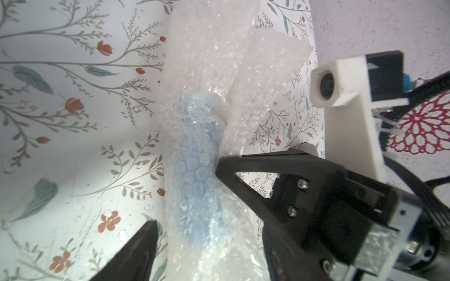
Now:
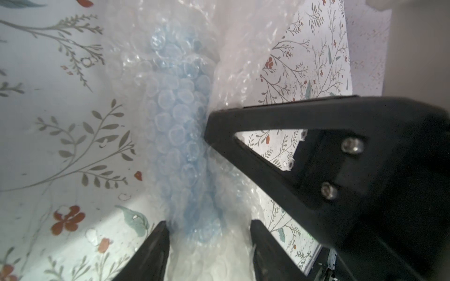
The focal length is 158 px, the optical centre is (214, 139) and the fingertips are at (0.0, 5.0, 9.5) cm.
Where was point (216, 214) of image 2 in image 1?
[221, 227]
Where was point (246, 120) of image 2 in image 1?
[243, 165]
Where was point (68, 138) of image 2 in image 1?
[118, 161]
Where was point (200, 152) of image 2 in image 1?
[214, 184]
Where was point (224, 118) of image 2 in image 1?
[229, 163]
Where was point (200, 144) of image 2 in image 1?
[214, 178]
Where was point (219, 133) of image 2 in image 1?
[225, 172]
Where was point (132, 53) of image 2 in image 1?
[173, 113]
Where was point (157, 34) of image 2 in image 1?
[191, 105]
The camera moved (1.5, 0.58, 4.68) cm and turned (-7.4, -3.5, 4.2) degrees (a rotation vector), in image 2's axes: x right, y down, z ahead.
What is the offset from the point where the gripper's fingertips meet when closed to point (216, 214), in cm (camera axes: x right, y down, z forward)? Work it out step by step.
Match in image 1: (221, 227)
Lens distortion: small, but non-square pixels can throw off triangulation
Estimated depth ~ 9.6 cm
Right of the camera ~ 0.1 cm
Down from the camera ~ 4.3 cm
Offset = (right, down, depth) - fingertips = (0.1, 4.3, 9.6) - (0.0, 5.0, 9.5) = (0.1, -0.7, 0.1) cm
Is that point where the fingertips would close? yes
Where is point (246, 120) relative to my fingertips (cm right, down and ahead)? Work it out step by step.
Match in image 1: (243, 165)
Lens distortion: small, but non-square pixels can throw off triangulation
Estimated depth ~ 7.7 cm
Right of the camera = (x - centre x) * depth / focal length = (246 - 214) * 7.7 / 158 = 1.6 cm
Down from the camera = (y - centre y) * depth / focal length = (120 - 139) * 7.7 / 158 = -0.9 cm
Offset = (right, down, depth) - fingertips = (1.6, -0.9, 7.7) - (0.0, 5.0, 9.5) = (1.6, -5.9, -1.8) cm
Is that point where the fingertips would close? no
